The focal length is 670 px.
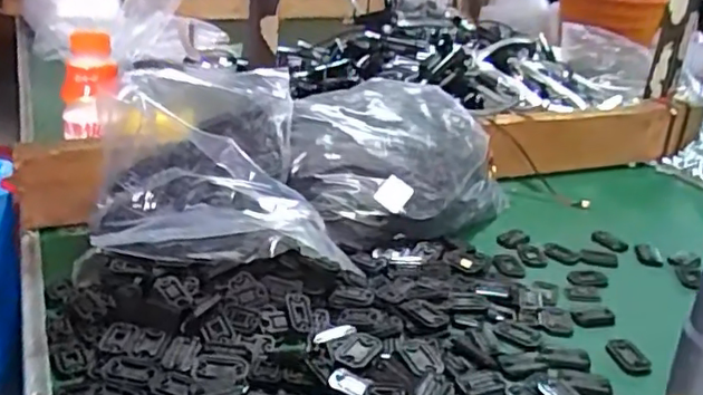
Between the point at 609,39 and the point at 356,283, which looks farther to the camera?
the point at 609,39

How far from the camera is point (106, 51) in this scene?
0.70 m

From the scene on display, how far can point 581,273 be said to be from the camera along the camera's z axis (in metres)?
0.72

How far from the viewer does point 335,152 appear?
0.73 m

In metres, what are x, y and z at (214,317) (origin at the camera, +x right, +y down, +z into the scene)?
(-0.115, 0.101, 0.562)

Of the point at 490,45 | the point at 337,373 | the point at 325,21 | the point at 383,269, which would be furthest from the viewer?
the point at 325,21

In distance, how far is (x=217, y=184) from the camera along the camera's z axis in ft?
2.12

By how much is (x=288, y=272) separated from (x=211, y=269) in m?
0.07

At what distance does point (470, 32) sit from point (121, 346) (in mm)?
788

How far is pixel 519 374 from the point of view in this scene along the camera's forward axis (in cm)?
54.7

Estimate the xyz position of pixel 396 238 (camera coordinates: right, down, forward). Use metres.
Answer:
(0.049, 0.044, 0.724)

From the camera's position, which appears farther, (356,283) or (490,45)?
(490,45)

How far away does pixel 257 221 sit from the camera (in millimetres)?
576

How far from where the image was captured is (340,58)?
1064 millimetres

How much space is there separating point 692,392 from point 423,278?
356 millimetres

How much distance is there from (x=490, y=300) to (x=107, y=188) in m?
0.40

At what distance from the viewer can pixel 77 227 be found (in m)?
0.71

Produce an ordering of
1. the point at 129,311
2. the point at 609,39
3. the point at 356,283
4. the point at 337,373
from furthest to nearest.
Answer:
the point at 609,39
the point at 356,283
the point at 129,311
the point at 337,373

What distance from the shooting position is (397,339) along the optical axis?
563 mm

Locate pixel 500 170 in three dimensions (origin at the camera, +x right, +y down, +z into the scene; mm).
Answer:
(207, -38, 929)

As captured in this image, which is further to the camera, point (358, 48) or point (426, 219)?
point (358, 48)

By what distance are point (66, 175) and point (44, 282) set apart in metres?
0.12

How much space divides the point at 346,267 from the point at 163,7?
3.161ft
